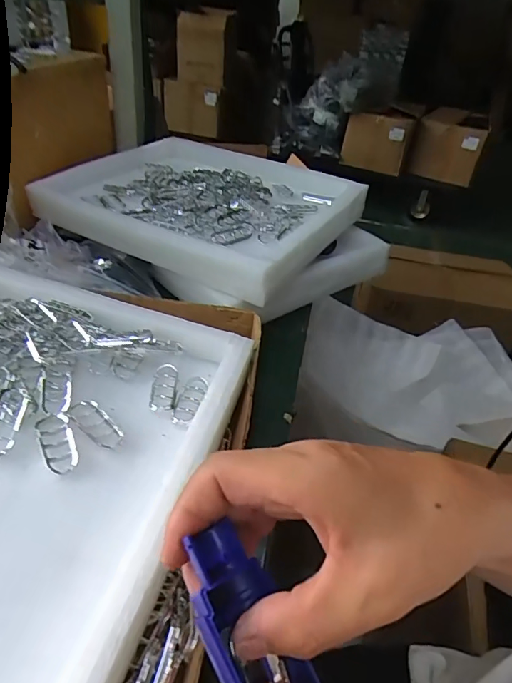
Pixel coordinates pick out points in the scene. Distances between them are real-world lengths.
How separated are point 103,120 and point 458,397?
849 mm

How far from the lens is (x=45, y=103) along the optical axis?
21.95 inches

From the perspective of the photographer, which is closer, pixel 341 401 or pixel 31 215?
pixel 31 215

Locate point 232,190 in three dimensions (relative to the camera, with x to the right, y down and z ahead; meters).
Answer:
(-0.031, -0.198, 0.597)

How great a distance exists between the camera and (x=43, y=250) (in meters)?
0.493

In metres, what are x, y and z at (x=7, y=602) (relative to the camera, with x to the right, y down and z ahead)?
(-0.127, 0.134, 0.233)

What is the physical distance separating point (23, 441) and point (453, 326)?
1070mm

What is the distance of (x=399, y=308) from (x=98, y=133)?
116.4cm

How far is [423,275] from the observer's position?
1603 mm

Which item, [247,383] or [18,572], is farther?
[247,383]

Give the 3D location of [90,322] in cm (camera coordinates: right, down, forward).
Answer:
(-14.4, -1.6, 39.6)

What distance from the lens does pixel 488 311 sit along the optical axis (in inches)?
61.62

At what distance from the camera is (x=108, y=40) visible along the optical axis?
0.671 m

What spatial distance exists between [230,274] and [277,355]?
4.01 inches

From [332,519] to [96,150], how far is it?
2.239 feet

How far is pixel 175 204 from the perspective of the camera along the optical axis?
56.9 cm

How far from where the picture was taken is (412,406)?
97.8 centimetres

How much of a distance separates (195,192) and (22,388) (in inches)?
13.78

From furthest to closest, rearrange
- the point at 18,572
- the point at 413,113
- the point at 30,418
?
the point at 413,113 > the point at 30,418 > the point at 18,572

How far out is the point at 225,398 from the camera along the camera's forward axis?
1.101 ft

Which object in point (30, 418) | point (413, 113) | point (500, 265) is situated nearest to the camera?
point (30, 418)

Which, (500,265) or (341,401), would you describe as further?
(500,265)

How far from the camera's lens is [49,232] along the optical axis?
1.752ft
